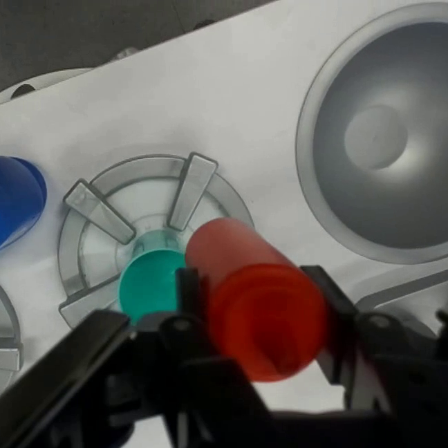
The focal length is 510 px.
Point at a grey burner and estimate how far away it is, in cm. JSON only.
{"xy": [157, 192], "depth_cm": 32.4}
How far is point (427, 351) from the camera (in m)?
0.120
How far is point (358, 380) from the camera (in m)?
0.126
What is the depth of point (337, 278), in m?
0.344
